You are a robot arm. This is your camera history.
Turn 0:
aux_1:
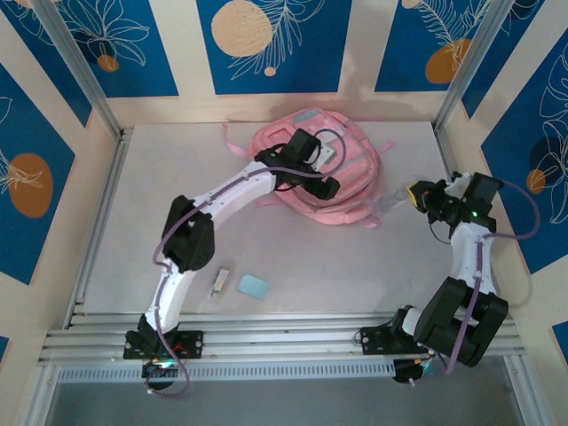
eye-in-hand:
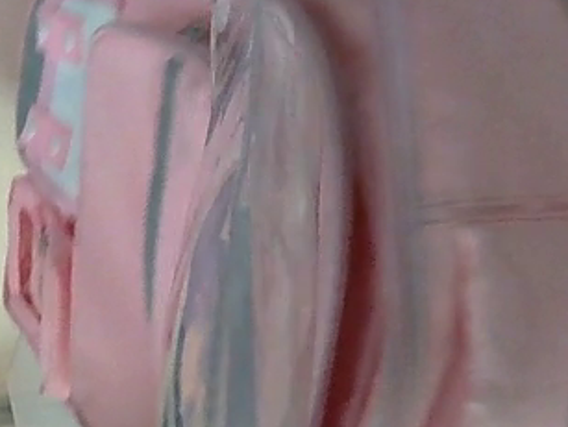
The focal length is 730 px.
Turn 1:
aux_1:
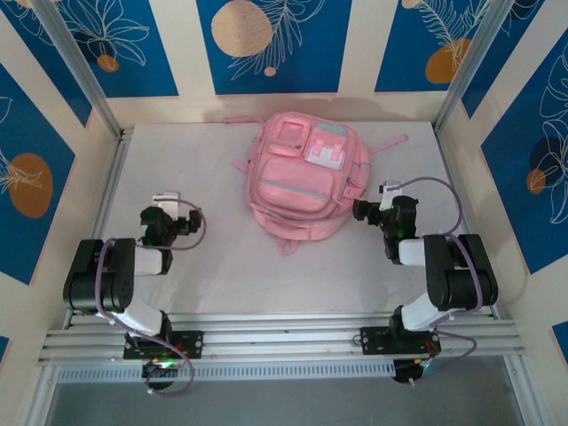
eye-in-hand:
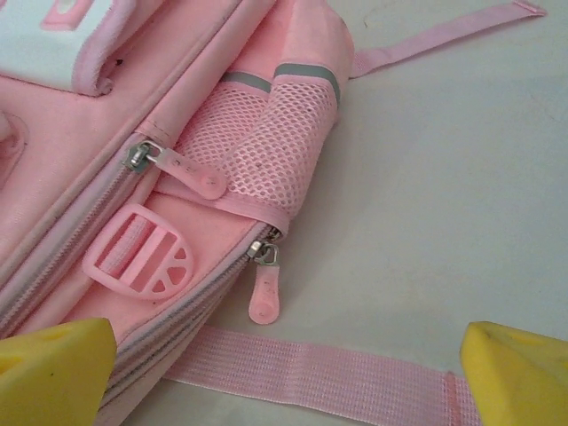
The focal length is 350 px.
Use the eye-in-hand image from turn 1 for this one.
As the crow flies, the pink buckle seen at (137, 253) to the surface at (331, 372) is 9.2 cm.
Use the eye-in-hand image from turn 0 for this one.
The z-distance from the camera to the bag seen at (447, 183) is 22.8 cm.
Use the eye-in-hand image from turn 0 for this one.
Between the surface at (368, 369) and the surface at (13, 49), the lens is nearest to the surface at (368, 369).
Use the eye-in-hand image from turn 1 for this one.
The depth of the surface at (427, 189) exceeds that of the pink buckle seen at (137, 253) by 6.0 cm.
